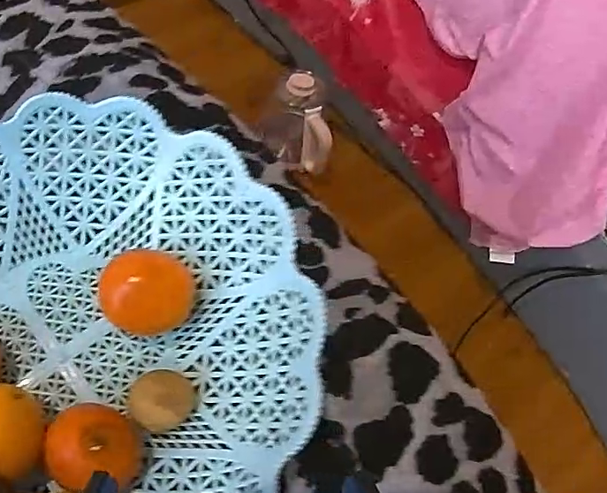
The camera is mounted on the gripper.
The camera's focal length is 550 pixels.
Tell me which of the spot at pixel (200, 6) and the spot at pixel (448, 28) sits nearer to the lens.
Answer:
The spot at pixel (448, 28) is closer.
Tell me which of the spot at pixel (475, 322) and the spot at pixel (106, 420) sits nearer to the lens.
Answer:
The spot at pixel (106, 420) is closer.
Tell me which of the spot at pixel (605, 443) and the spot at pixel (448, 389) sits nearer to the lens.
Answer:
The spot at pixel (448, 389) is closer.
Quick check: how far is the spot at pixel (448, 28) from the spot at pixel (200, 6)?
Answer:
Close to 758 mm.
distance from camera to the spot at pixel (390, 189)?
Answer:
The camera is 1202 mm from the spot at pixel (390, 189).
how far is the spot at pixel (448, 389) from the spot at pixel (475, 322) in real life
Answer:
roughly 881 mm
